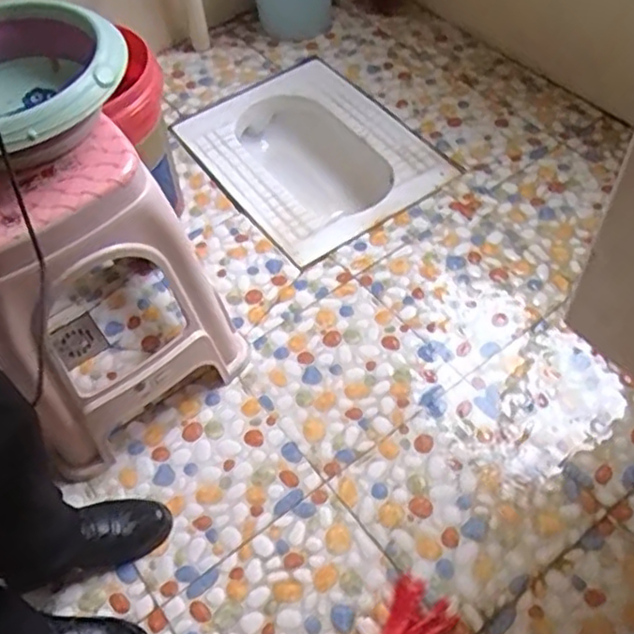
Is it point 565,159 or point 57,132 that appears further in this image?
point 565,159

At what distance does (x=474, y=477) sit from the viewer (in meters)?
1.022

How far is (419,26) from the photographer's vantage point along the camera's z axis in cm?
180.5

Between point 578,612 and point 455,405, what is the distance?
0.351 m

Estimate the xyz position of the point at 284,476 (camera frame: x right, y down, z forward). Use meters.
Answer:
(-0.051, 0.253, 1.045)

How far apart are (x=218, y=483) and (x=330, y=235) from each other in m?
0.573

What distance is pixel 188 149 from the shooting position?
1551 mm

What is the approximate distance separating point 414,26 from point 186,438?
1312 mm

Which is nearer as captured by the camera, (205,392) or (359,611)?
(359,611)

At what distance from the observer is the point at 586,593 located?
2.989ft

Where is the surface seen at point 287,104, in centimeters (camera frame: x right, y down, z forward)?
(-7.4, -53.0, 164.8)

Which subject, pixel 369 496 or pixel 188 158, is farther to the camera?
pixel 188 158

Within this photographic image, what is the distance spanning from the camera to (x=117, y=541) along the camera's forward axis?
3.093 feet

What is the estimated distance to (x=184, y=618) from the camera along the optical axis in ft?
3.021

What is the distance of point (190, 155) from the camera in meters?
1.537

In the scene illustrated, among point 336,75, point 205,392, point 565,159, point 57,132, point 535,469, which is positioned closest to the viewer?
point 57,132

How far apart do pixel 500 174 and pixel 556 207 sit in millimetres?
145

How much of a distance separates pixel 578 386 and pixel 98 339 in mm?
860

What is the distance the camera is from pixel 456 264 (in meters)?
1.295

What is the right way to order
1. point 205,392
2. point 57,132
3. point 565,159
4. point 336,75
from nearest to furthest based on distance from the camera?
point 57,132 < point 205,392 < point 565,159 < point 336,75

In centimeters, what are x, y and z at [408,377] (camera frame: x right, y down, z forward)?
(15.8, 10.4, 113.7)

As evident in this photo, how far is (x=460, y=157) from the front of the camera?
1.504m

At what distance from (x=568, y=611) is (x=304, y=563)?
368 millimetres
